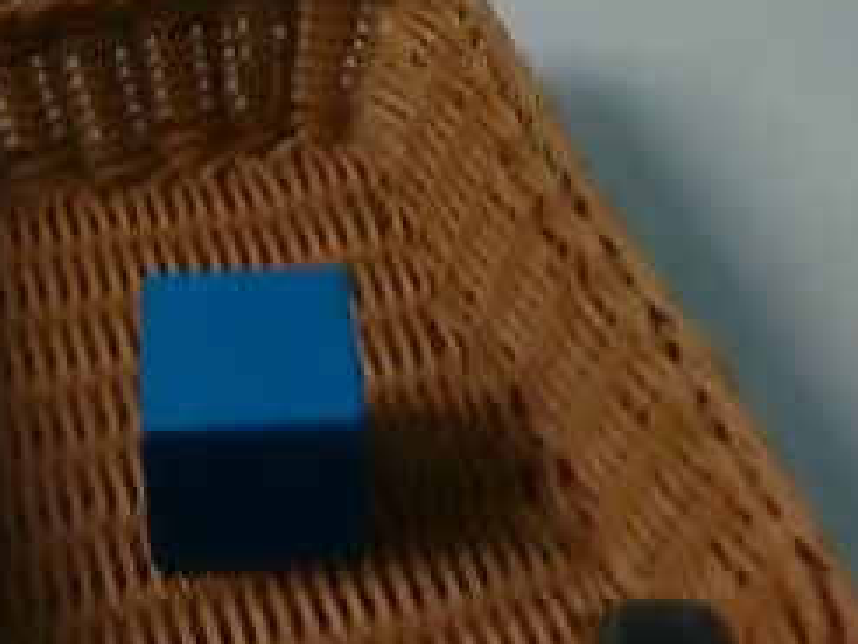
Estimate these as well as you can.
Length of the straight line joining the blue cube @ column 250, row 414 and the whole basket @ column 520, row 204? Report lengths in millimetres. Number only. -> 103
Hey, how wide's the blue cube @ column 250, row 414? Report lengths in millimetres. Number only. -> 49
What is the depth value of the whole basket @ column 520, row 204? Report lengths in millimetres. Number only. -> 541
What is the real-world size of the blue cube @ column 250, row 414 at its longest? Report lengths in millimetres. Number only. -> 69
